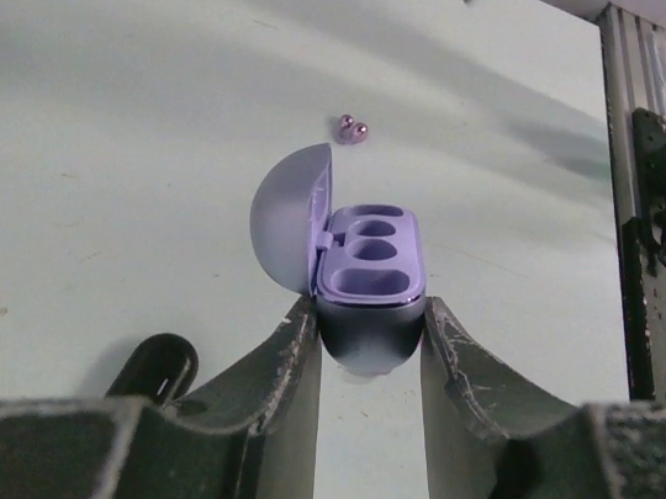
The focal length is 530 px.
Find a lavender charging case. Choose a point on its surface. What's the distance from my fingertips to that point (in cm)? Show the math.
Where the fingertips would meet: pixel (376, 309), depth ≈ 14.9 cm
Lavender charging case: pixel (344, 255), depth ≈ 13.3 cm
Ahead = object depth − fingertip depth = 13.3 − 14.9 = -1.6 cm
Right of the fingertips ≈ -0.8 cm
Down from the fingertips ≈ -1.5 cm
Distance = √(ahead² + right² + down²) = √((-1.6)² + (-0.8)² + (-1.5)²) = 2.3 cm
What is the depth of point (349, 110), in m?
0.49
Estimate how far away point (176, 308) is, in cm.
35.5
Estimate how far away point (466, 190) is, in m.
0.49
